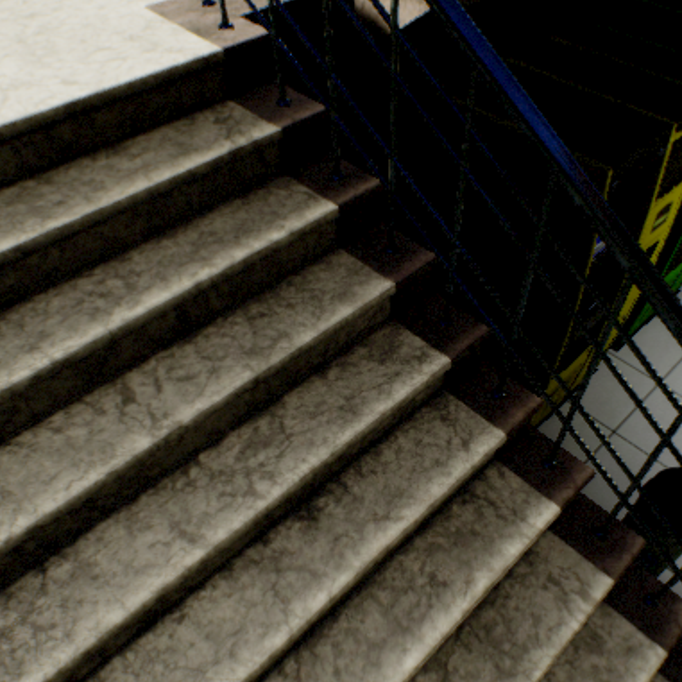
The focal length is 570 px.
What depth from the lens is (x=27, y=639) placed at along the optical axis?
4.81 ft

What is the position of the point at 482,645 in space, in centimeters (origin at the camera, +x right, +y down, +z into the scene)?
(49, 105, 183)

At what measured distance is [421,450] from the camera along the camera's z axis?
199 centimetres

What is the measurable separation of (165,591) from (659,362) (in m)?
3.07

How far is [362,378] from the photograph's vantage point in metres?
2.01

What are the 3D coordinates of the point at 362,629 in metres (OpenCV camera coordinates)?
(0.07, 0.93, 1.74)

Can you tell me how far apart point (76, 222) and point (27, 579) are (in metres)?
1.03

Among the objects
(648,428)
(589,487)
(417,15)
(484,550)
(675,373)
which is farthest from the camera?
(675,373)

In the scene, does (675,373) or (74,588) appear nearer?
(74,588)

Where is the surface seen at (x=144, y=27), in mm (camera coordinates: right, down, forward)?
(-715, -1139, 2347)

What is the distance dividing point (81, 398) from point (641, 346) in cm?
313

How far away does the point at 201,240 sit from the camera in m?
2.02

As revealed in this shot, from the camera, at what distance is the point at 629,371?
331cm

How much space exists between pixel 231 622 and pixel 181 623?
145 millimetres

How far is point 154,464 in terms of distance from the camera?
1.74m

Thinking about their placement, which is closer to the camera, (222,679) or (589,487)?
(222,679)

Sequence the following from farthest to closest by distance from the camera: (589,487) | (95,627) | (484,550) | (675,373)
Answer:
(675,373)
(589,487)
(484,550)
(95,627)

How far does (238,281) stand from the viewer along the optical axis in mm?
2011

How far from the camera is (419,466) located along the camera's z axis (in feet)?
6.39

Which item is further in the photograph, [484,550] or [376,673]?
[484,550]

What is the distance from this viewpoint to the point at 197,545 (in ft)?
5.31

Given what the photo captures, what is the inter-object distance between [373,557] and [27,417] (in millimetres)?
1098

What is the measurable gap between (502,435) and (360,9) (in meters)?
1.98
